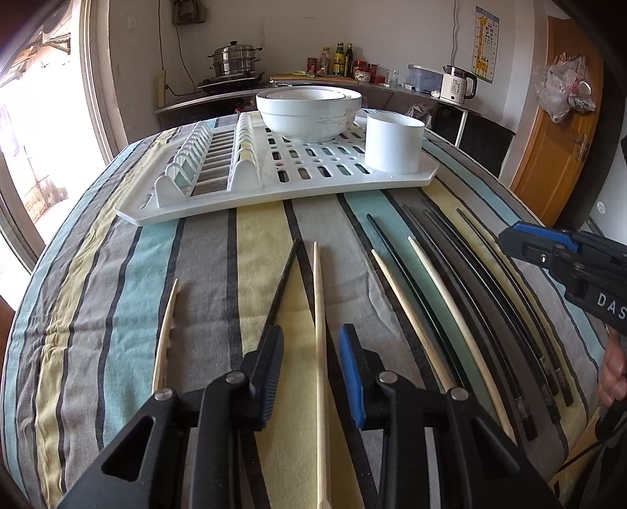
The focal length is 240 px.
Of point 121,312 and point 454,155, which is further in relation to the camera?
point 454,155

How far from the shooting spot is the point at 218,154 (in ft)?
0.984

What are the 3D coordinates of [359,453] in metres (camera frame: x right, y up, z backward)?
(0.025, -0.092, -0.092)

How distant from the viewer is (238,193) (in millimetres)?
213

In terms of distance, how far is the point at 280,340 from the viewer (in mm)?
113

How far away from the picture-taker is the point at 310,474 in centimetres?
8.5

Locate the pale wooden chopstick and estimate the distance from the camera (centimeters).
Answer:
[319,313], 14.2 centimeters

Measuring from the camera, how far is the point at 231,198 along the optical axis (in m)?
0.207

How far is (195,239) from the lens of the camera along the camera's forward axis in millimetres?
188

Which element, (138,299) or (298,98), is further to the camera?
(298,98)

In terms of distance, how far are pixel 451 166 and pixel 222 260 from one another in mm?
362

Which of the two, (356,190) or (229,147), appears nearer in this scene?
(356,190)

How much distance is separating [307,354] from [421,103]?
1.637 metres

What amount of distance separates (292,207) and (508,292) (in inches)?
8.33

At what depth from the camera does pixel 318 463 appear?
0.088 metres

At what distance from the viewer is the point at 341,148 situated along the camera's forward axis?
1.020 ft

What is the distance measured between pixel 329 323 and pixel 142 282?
0.146m

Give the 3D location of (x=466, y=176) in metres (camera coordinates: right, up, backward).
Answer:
(0.241, 0.142, -0.295)
